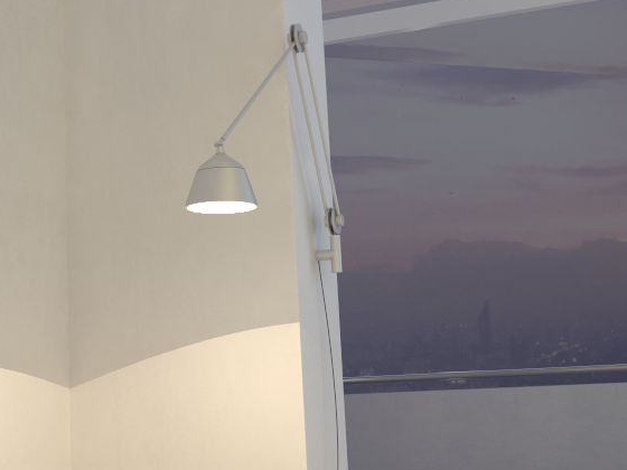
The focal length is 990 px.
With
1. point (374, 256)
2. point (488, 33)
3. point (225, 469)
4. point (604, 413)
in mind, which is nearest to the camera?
point (225, 469)

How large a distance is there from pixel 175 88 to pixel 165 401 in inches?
34.7

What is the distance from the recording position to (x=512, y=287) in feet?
33.7

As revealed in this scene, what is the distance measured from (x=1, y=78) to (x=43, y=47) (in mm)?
243

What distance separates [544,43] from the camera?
11365 mm

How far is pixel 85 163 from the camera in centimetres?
291

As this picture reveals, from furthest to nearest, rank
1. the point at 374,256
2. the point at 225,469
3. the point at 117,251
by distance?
the point at 374,256 > the point at 117,251 > the point at 225,469

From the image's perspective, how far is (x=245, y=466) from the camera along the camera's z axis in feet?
8.68

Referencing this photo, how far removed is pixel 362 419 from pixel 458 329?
3.80 meters

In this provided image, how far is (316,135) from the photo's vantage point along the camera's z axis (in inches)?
115

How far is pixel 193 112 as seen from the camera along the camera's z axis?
2808 millimetres

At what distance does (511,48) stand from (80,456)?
30.4 ft

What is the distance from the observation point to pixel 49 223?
9.27 feet

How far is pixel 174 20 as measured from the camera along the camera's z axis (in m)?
2.86

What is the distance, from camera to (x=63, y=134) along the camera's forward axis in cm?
293

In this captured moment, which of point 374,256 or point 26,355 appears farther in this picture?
point 374,256

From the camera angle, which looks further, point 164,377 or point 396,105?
point 396,105

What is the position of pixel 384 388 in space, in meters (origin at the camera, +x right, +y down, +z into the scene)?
(0.69, 1.49, 9.60)

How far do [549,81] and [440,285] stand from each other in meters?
2.67

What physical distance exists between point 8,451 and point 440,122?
815 cm

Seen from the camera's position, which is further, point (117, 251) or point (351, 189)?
point (351, 189)

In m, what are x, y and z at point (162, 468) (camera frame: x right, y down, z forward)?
(-0.41, 0.64, 2.72)

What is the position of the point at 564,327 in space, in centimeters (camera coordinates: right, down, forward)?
(263, 97, 1043)
